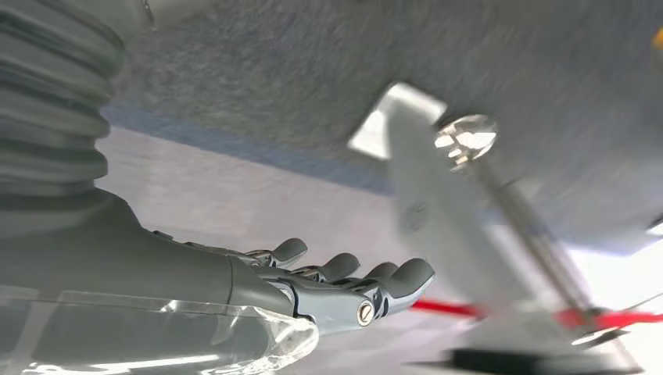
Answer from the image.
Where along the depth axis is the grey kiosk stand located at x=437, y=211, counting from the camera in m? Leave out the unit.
1.01
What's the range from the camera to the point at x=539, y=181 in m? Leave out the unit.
1.99
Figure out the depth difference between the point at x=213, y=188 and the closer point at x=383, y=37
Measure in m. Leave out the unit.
0.39
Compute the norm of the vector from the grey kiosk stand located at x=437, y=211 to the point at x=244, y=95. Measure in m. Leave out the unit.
0.80
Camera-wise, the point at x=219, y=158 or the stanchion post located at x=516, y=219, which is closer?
stanchion post located at x=516, y=219
